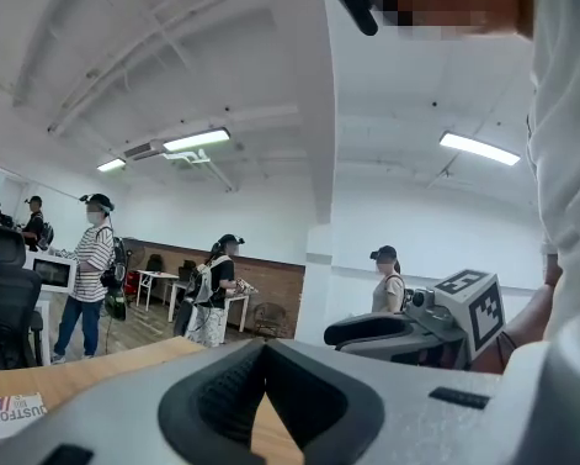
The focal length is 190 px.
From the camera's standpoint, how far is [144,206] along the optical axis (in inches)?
158.59

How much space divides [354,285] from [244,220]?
2344mm

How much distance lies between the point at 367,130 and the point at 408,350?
9.806ft

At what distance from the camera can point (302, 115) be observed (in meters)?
1.064

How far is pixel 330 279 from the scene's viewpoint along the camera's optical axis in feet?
10.056

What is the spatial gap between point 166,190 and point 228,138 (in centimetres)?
283.1

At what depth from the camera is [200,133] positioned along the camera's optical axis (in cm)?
224.0

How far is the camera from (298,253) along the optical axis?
10.855 feet

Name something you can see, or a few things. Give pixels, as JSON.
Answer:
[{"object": "packet", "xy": [8, 410]}]

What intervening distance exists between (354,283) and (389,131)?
2.373 m

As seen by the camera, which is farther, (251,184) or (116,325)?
(251,184)

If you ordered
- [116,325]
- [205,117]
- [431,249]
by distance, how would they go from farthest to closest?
[431,249] → [205,117] → [116,325]

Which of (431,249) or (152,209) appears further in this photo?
(152,209)

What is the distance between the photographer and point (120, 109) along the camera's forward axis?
6.894 feet

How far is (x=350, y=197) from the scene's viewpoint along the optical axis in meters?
3.275

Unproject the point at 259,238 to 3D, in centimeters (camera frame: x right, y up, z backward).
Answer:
(-57.7, -11.3, -345.2)

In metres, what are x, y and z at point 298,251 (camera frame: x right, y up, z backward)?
(0.158, -0.329, -3.318)

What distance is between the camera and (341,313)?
2.907 m
